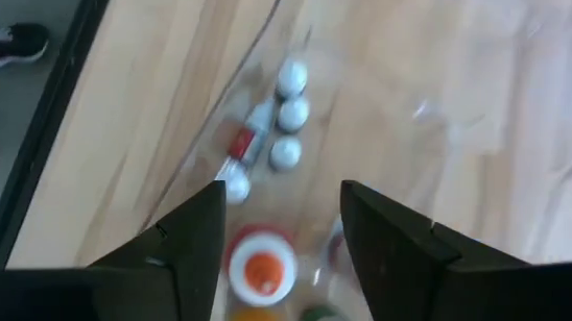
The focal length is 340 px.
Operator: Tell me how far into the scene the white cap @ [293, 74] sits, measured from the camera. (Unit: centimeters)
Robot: Approx. 20.8 cm
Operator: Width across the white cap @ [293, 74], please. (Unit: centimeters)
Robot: Approx. 1.8 cm
